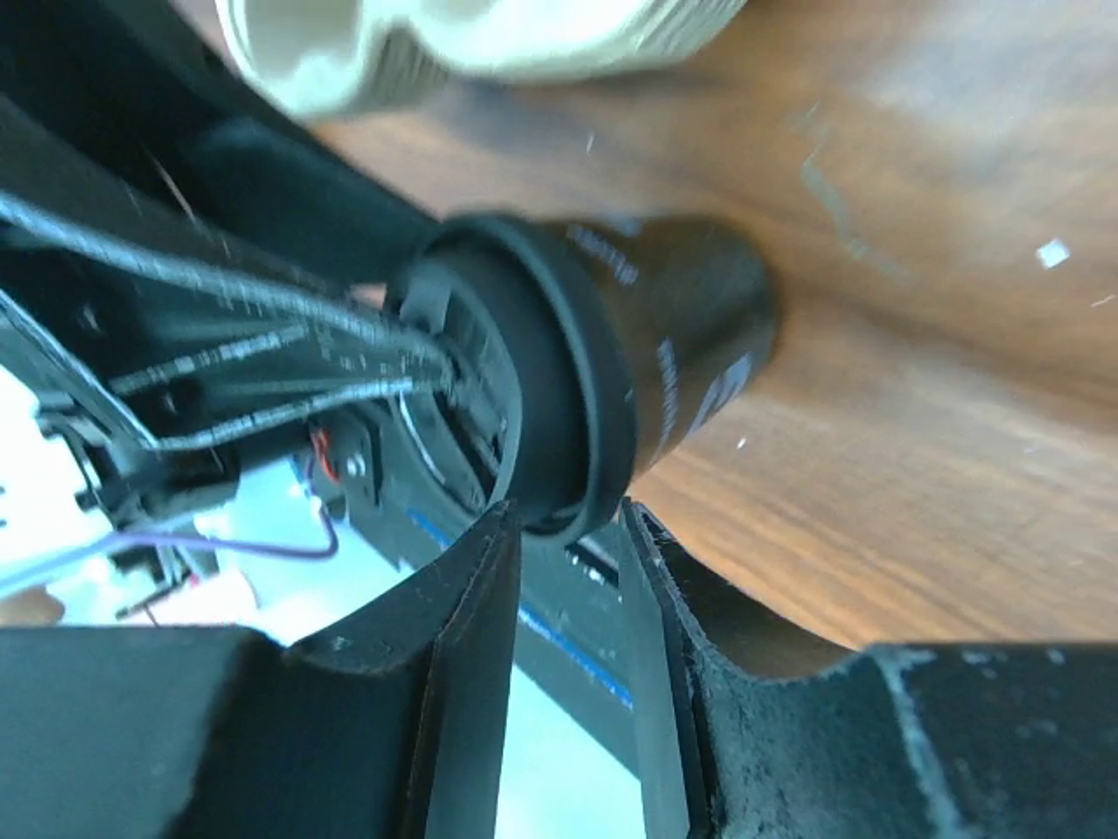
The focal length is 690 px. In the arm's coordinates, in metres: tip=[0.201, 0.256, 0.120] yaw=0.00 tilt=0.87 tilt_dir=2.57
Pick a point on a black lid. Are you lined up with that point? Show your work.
Black lid: pixel (586, 394)
Where the gripper would land if lowered straight down: (595, 497)
Gap right in the image ≈ -0.002 m
Gap up in the image ≈ 0.025 m
Image right, in the arm's axes = (cos(yaw), sin(yaw)) = (cos(0.00), sin(0.00)) = (1.000, 0.000)
Image up, in the arm's axes = (-sin(yaw), cos(yaw)) = (0.000, 1.000)
Move = gap right * image right + gap up * image up = -0.002 * (1.000, 0.000) + 0.025 * (0.000, 1.000) = (-0.002, 0.025) m
Goal = tip + move = (0.201, 0.256) + (-0.002, 0.025) = (0.199, 0.281) m
Length of the move = sqrt((-0.002)^2 + 0.025^2) = 0.025 m
Lined up (within 0.02 m)? 0.025 >= 0.02, so no
